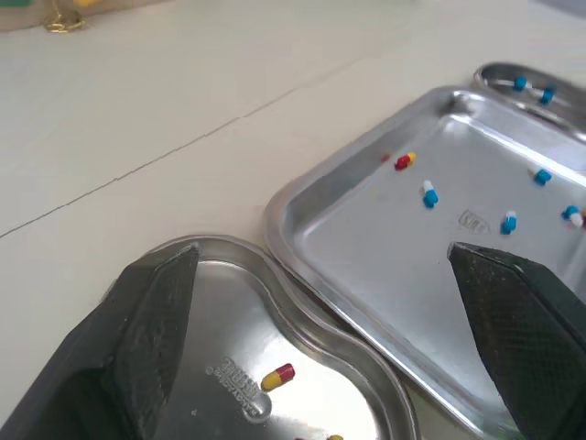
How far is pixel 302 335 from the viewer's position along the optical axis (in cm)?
20.6

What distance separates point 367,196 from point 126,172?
194 millimetres

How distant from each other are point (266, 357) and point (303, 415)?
0.035 metres

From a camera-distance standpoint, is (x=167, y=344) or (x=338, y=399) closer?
(x=167, y=344)

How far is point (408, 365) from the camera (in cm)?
17.8

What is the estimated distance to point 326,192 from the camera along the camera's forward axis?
27.6cm

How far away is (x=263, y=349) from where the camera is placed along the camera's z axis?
0.664 feet

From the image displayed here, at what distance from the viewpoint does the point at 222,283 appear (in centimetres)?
22.2

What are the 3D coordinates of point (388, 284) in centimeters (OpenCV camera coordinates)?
(6.0, 4.2, 23.5)

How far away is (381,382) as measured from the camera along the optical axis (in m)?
0.183

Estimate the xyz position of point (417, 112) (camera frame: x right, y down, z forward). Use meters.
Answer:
(0.117, -0.103, 0.346)

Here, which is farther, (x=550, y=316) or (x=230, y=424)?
(x=230, y=424)

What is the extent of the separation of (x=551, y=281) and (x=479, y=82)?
38.1 cm

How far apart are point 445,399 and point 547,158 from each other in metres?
0.283

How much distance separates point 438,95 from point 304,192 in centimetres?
20.5

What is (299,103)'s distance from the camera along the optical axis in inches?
14.35

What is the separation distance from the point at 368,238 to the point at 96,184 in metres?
0.212

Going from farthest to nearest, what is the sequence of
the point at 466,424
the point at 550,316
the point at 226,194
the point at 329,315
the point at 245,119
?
1. the point at 245,119
2. the point at 226,194
3. the point at 329,315
4. the point at 466,424
5. the point at 550,316

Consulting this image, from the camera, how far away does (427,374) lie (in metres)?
0.174

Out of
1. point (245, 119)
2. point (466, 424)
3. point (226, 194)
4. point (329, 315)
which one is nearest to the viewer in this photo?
point (466, 424)

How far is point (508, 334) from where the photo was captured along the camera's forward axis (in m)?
0.075

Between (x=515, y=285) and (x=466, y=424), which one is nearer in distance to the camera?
(x=515, y=285)

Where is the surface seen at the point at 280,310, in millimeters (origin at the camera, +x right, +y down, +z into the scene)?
(-9, 53, 213)
